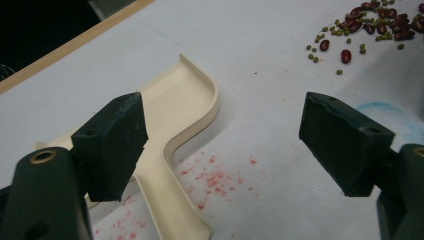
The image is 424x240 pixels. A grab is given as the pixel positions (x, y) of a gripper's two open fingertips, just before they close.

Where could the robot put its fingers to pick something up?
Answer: [[191, 113], [239, 109]]

